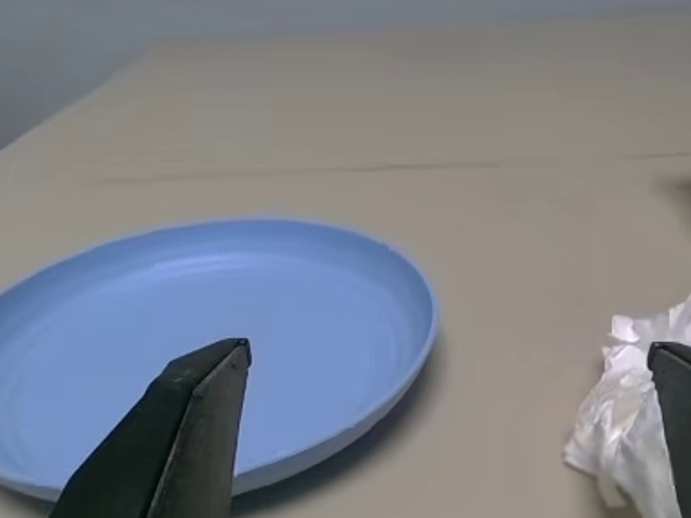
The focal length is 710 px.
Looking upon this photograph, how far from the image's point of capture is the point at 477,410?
251mm

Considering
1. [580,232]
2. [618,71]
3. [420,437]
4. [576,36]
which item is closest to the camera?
[420,437]

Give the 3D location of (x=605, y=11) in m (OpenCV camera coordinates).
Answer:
(0.500, -0.475, 1.341)

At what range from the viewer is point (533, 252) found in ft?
1.180

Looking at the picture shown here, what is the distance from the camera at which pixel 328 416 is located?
243 mm

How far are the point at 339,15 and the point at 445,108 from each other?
32.83 inches

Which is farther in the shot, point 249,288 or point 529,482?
point 249,288

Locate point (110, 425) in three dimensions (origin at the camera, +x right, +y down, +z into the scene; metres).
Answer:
(-0.082, 0.059, 0.250)

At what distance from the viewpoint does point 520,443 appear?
0.233m

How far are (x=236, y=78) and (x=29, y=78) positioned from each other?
865 mm

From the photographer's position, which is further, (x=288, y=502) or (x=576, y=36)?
(x=576, y=36)

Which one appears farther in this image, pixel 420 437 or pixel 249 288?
pixel 249 288

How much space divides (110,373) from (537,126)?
0.395 m

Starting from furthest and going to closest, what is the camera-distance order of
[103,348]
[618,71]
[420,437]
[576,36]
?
[576,36] → [618,71] → [103,348] → [420,437]

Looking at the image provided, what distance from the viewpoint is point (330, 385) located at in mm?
259

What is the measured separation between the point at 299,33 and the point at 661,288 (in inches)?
47.31

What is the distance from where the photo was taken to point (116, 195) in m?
0.483

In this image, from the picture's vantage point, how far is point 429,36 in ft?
3.125

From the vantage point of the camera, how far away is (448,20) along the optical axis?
137.5 centimetres

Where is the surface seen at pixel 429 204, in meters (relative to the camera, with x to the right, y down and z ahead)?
(0.052, -0.033, 0.430)

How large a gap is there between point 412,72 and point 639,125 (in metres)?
0.289

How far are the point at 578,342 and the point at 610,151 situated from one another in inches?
9.83

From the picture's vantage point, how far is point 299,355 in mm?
280
